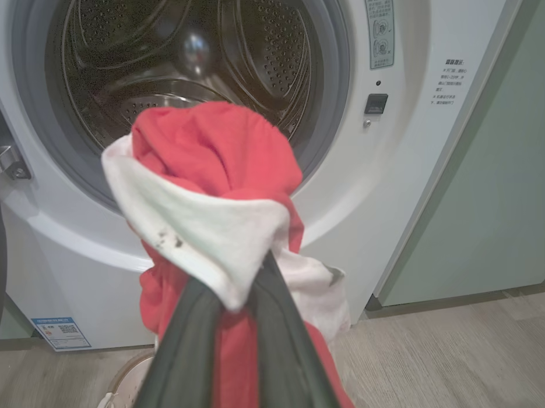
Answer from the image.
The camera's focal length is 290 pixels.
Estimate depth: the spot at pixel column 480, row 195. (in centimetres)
Looks like 44.7 centimetres.
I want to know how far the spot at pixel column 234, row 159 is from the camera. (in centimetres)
The depth is 9.8 centimetres.
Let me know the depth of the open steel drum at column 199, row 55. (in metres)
Approximately 0.593 metres.
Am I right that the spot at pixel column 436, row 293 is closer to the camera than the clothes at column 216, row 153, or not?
No.
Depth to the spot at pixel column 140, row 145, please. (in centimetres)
Estimated at 9.7 centimetres.
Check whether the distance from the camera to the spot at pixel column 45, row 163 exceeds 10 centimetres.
Yes.
